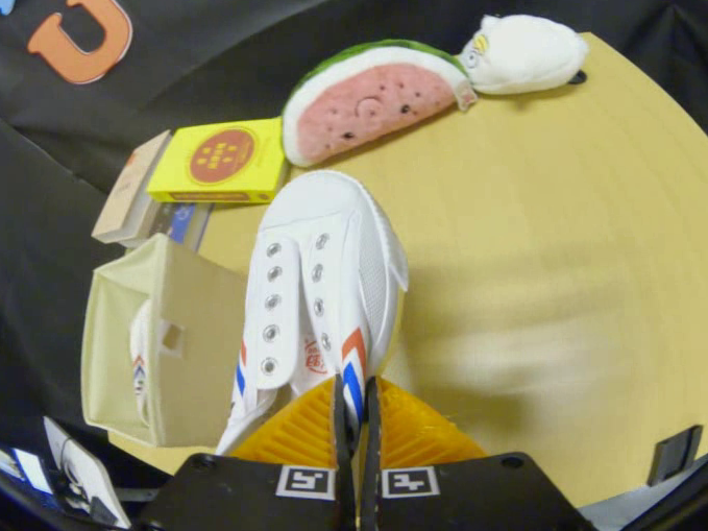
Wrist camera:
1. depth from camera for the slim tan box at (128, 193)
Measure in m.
roughly 0.572 meters
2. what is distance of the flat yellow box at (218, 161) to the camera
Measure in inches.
roughly 20.9 inches
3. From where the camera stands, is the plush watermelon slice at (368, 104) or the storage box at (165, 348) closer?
the storage box
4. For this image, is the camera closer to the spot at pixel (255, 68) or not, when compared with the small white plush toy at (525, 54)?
no
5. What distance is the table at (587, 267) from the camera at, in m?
roughly 0.284 meters
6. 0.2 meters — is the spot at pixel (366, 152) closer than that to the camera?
no
